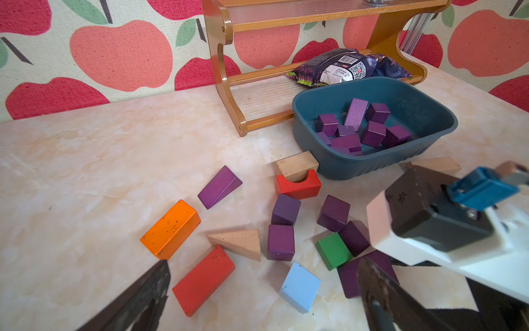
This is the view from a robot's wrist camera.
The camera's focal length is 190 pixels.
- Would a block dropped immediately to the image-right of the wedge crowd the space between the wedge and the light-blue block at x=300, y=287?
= yes
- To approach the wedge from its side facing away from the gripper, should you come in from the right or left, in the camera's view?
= left
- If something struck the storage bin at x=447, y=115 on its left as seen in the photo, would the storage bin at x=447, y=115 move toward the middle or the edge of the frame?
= the edge
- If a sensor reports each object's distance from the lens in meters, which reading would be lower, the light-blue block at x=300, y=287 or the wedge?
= the light-blue block
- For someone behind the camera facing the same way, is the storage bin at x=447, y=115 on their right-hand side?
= yes
